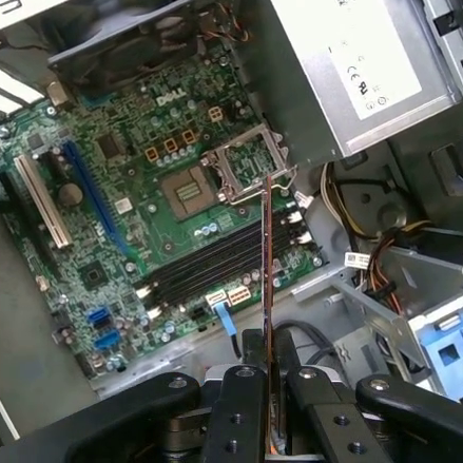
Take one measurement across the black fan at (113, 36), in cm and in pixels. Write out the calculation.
Physical size ≈ 8.7 cm
Opposite edges: (49, 64), (191, 4)
Size in pixels = √((191 - 49)² + (64 - 4)²) = 154 px
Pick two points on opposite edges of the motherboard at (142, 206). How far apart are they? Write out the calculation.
Physical size ≈ 24.9 cm
Opposite edges: (27, 261), (281, 142)
Size in pixels = √((281 - 27)² + (261 - 142)²) = 280 px
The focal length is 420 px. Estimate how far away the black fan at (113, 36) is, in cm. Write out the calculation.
Depth = focal length · physical size / size in pixels = 420 · 8.7 / 154 = 23.7 cm
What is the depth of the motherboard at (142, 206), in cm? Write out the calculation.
Depth = focal length · physical size / size in pixels = 420 · 24.9 / 280 = 37.4 cm
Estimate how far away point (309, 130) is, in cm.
28.3
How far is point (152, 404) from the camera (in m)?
0.096
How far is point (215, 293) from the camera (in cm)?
37.8
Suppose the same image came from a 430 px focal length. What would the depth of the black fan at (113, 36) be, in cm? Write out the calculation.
Depth = focal length · physical size / size in pixels = 430 · 8.7 / 154 = 24.3 cm
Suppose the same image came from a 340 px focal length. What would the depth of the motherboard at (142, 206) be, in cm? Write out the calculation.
Depth = focal length · physical size / size in pixels = 340 · 24.9 / 280 = 30.2 cm
